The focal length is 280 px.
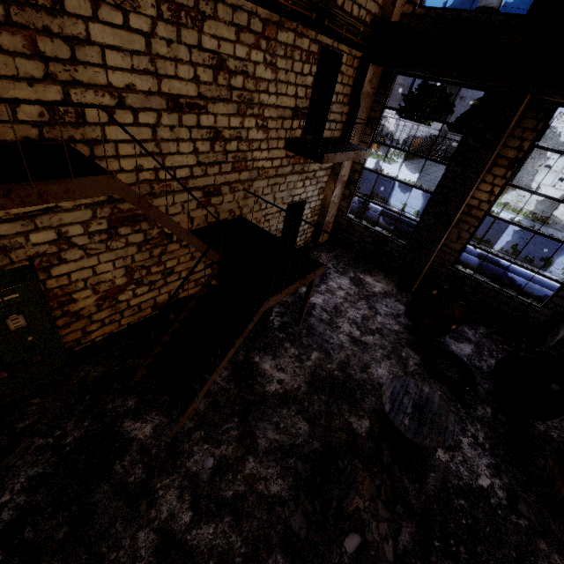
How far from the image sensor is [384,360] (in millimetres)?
7844

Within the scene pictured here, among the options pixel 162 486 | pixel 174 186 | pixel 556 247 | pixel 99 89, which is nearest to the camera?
pixel 99 89

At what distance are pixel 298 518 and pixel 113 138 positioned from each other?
23.1 feet

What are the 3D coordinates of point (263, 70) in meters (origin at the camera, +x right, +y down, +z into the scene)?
(-0.42, -4.75, 6.32)

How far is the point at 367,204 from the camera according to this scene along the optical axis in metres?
14.9

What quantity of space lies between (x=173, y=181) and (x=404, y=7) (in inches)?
347

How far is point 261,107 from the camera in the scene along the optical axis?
6809mm

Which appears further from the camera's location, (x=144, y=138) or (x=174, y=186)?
(x=174, y=186)

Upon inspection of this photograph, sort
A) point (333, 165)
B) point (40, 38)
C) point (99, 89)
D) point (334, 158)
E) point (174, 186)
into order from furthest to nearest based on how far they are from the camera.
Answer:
point (333, 165)
point (334, 158)
point (174, 186)
point (99, 89)
point (40, 38)

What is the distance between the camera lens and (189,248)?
24.2 ft

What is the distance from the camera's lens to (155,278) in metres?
7.00

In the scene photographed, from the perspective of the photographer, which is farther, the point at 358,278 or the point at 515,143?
the point at 358,278

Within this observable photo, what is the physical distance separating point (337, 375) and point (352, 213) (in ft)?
34.2

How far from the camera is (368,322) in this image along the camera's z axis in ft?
29.6

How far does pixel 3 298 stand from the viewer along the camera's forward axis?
4.27 meters

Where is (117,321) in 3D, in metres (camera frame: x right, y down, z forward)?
(-3.96, 0.94, 6.79)

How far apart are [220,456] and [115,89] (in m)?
6.48

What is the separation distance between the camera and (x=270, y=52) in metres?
6.25

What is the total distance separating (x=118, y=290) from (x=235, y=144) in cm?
436

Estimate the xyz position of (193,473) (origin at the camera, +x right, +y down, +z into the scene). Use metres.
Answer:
(-1.54, 3.33, 4.90)

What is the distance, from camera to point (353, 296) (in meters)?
10.0

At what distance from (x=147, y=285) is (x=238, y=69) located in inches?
205
